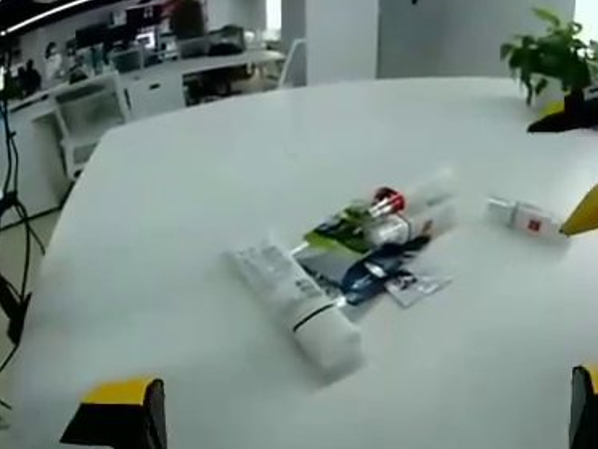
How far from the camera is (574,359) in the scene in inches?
7.90

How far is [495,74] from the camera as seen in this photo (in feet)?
7.685

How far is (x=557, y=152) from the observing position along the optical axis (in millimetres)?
574

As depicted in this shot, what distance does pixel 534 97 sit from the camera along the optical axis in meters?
0.833

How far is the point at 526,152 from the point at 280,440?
676 mm

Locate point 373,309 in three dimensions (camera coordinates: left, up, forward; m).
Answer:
(-0.065, -0.076, 0.290)

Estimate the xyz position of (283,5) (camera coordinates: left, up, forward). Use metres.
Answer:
(0.238, 2.046, 2.753)

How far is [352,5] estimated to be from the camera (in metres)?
2.547

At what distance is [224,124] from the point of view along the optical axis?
814 millimetres

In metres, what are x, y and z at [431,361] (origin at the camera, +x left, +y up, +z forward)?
(-0.100, -0.108, 0.236)

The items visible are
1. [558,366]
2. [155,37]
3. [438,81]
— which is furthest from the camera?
[155,37]

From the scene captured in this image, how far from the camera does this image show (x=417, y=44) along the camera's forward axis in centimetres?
300.2

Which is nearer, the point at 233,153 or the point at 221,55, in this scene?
the point at 233,153

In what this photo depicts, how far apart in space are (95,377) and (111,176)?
47.7cm

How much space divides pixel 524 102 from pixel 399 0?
281.9 centimetres

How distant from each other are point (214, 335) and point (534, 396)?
10.54 inches

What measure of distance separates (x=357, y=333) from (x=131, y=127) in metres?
0.960

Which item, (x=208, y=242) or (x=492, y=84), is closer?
(x=208, y=242)

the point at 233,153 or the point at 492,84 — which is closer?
the point at 233,153

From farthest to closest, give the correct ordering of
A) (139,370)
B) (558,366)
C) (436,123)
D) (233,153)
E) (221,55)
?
1. (221,55)
2. (436,123)
3. (233,153)
4. (139,370)
5. (558,366)

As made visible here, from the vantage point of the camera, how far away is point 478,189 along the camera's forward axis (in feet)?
1.495

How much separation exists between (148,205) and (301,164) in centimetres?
25.9

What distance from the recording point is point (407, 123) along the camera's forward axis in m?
0.732
